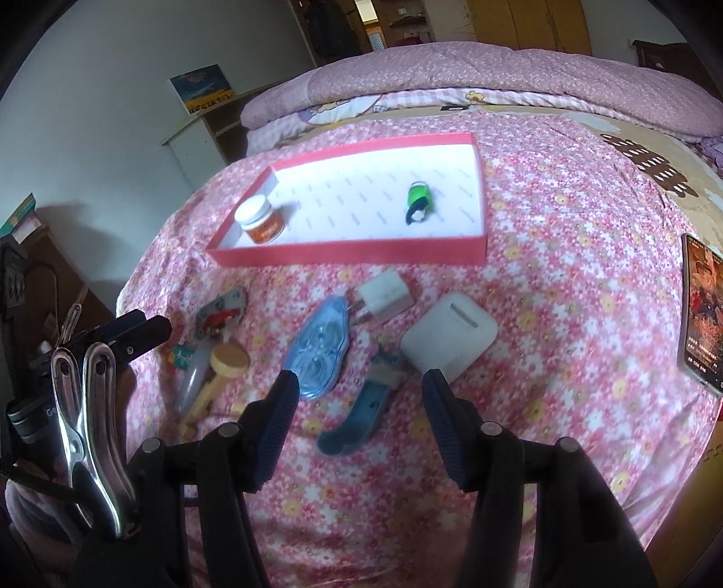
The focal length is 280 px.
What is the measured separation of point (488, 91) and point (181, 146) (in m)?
1.53

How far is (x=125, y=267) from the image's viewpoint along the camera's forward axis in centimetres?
104.1

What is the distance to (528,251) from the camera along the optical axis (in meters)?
0.19

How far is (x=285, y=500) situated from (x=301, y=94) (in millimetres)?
935

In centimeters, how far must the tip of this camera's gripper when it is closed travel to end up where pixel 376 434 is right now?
4.8

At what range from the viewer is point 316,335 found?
193 mm

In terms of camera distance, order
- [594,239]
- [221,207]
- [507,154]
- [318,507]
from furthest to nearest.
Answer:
1. [221,207]
2. [507,154]
3. [594,239]
4. [318,507]

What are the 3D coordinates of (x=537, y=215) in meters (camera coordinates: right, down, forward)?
(0.154, -0.078, 0.200)

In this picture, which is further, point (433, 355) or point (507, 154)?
point (507, 154)

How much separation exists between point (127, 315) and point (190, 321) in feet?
0.31

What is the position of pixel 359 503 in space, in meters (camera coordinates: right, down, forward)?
(-0.001, 0.115, 0.131)

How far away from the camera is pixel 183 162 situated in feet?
4.06

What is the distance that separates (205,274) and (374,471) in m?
0.29

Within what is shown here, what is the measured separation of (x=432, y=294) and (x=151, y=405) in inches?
11.71

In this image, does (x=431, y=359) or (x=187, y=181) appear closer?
(x=431, y=359)

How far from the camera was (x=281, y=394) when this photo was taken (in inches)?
3.87

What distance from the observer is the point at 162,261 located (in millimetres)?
353

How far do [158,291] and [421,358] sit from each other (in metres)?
0.37

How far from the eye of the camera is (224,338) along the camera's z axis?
234 mm

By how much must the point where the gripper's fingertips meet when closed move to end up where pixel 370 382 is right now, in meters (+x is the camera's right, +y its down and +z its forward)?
(0.005, 0.010, 0.032)

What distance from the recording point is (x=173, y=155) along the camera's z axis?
1.20m

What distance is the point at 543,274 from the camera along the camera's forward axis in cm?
17.1

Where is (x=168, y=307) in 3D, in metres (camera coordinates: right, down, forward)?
(-0.224, 0.003, 0.267)

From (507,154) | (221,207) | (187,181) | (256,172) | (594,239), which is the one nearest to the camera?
(594,239)

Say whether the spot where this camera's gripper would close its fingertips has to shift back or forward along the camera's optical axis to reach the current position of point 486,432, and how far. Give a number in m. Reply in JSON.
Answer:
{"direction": "back", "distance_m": 0.058}

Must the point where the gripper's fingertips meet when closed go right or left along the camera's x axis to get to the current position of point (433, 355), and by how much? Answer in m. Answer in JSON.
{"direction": "right", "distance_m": 0.040}

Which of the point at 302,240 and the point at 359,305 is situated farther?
the point at 302,240
